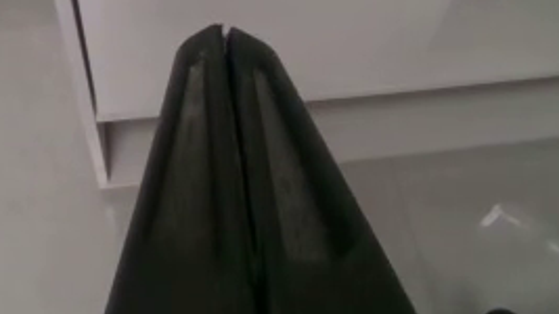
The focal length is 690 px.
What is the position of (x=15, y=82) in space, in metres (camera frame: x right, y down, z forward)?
(-0.285, -0.078, 0.695)

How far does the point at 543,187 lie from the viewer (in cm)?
75.7

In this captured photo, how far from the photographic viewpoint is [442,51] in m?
0.619

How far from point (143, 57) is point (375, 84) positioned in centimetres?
20.7

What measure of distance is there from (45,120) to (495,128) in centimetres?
47.3

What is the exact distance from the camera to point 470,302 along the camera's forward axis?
69.3 cm

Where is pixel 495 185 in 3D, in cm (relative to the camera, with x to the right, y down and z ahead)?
(21.5, 2.7, 74.9)

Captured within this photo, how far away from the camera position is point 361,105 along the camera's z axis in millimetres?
725

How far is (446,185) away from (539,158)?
0.360 ft

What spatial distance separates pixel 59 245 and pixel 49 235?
0.050ft

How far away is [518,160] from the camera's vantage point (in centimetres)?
76.6

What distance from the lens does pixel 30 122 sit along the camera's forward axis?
681 mm

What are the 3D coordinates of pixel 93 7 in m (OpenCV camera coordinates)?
(-0.120, -0.095, 0.416)

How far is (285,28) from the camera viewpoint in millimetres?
483

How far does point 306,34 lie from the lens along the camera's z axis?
1.630 feet

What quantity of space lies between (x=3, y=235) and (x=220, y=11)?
1.103 feet

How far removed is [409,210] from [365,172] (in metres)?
0.056

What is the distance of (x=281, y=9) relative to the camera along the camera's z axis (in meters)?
0.465
